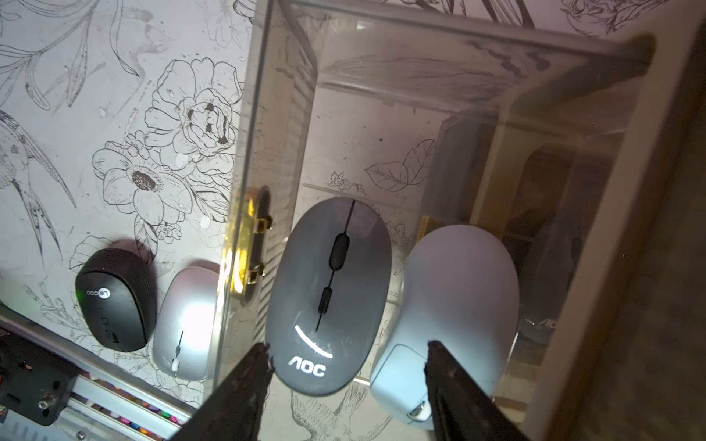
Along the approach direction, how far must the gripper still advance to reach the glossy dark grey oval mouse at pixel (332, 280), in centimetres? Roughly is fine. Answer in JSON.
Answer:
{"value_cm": 3}
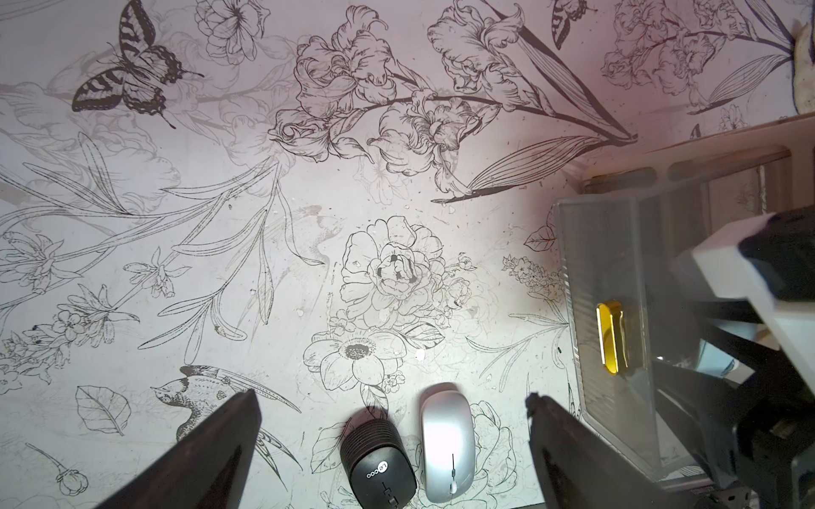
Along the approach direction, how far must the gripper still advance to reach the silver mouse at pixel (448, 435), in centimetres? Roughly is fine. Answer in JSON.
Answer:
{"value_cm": 11}
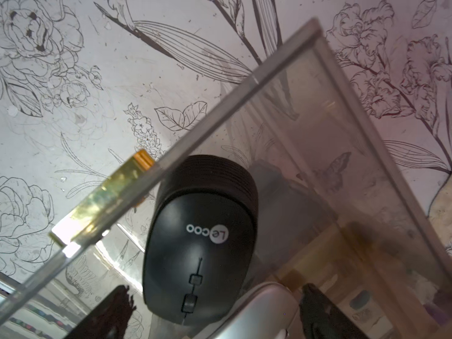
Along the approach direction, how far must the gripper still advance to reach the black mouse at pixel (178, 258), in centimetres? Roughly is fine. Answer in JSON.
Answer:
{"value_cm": 2}
